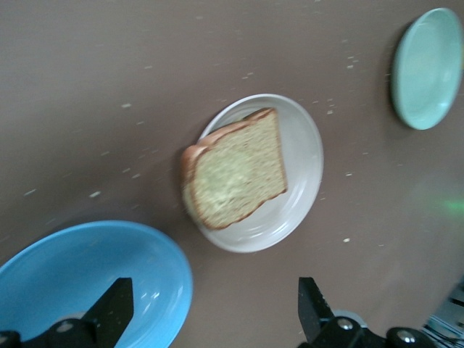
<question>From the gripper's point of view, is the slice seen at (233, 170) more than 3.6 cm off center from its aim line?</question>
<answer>Yes.</answer>
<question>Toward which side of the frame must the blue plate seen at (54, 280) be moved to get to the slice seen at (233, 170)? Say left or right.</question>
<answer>Right.</answer>
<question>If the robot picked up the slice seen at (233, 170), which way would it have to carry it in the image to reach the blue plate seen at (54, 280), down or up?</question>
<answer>Down.</answer>
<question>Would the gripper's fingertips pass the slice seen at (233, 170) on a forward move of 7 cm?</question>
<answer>No.</answer>
